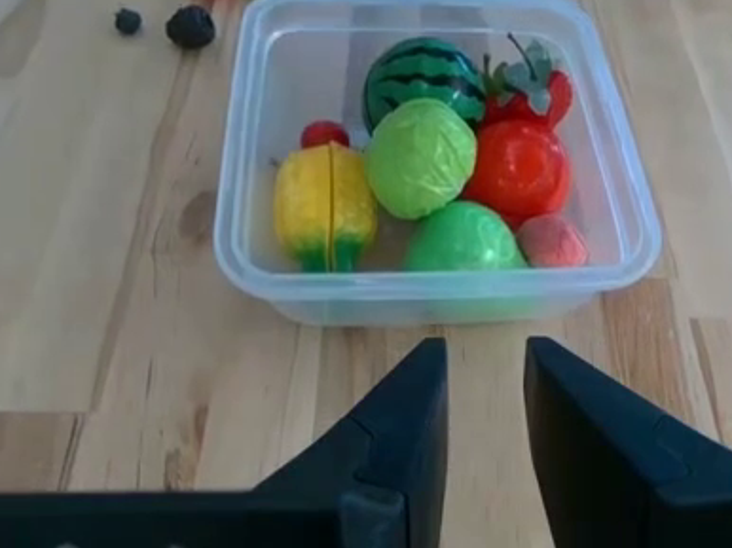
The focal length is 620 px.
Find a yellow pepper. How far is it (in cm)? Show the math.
Pixel: (325, 211)
Edges: (275, 206), (374, 206)
Size in the image = 374 - 275 = 99 px
Actual size: about 4.3 cm
Depth = focal length * actual size / size in the image = 620 * 4.3 / 99 = 26.9 cm
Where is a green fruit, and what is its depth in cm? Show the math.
Pixel: (421, 143)
Edges: (374, 190), (465, 125)
Size in the image = sqrt((465 - 374)^2 + (190 - 125)^2) = 112 px
Actual size: about 4.7 cm
Depth = focal length * actual size / size in the image = 620 * 4.7 / 112 = 26.0 cm
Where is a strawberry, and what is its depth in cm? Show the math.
Pixel: (528, 86)
Edges: (485, 78), (570, 83)
Size in the image = sqrt((570 - 485)^2 + (83 - 78)^2) = 85 px
Actual size: about 4.3 cm
Depth = focal length * actual size / size in the image = 620 * 4.3 / 85 = 31.4 cm
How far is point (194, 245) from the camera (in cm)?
30.1
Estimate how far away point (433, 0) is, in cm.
31.3
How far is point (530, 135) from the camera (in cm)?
29.2
